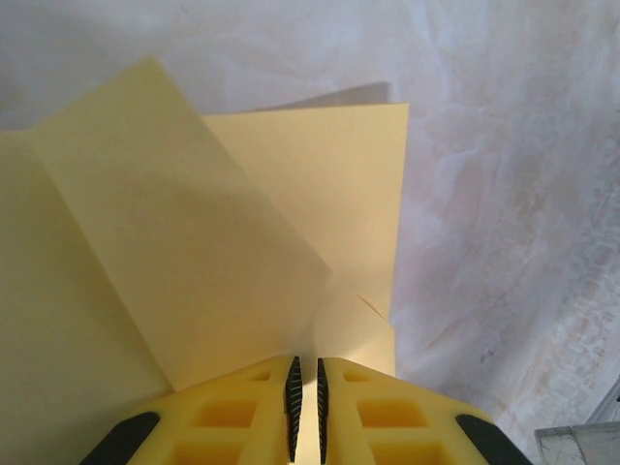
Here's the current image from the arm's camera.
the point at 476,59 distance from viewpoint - 107mm
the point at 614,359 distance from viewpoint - 429mm
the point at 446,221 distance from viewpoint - 120mm
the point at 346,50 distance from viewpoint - 78mm
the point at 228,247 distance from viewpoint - 72mm
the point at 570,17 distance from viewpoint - 135mm
